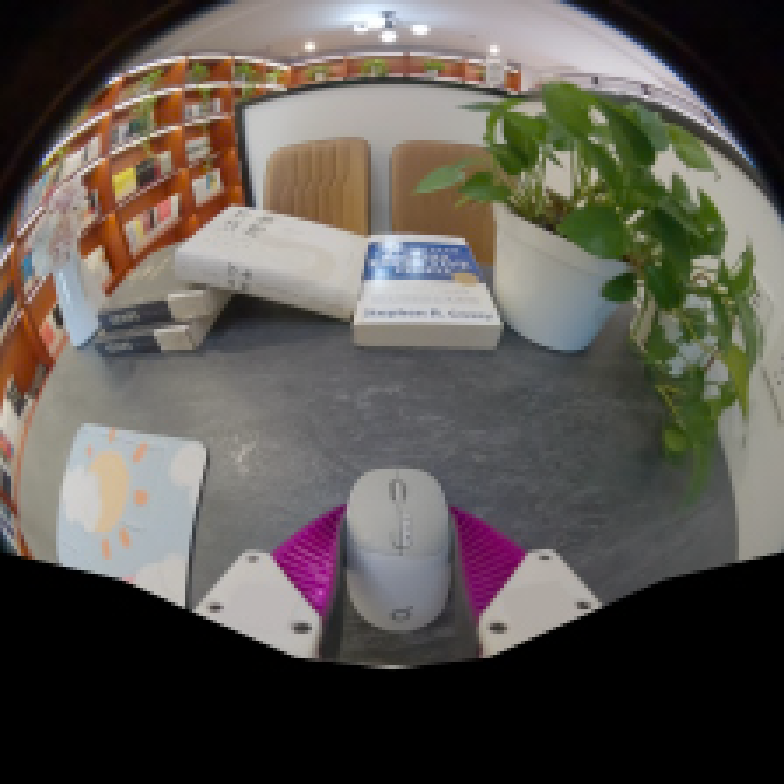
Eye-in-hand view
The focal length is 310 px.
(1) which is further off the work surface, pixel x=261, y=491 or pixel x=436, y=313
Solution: pixel x=436, y=313
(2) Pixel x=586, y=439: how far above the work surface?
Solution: 0.000 metres
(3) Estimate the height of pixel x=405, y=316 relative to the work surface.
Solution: 0.030 metres
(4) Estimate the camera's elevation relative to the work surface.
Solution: 0.203 metres
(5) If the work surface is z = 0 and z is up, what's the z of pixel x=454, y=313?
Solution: 0.030 metres
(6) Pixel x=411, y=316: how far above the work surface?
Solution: 0.029 metres
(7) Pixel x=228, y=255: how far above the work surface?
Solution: 0.089 metres
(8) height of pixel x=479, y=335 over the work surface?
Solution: 0.018 metres
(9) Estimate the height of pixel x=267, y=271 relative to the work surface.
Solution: 0.068 metres
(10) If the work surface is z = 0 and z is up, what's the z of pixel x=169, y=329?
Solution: 0.031 metres
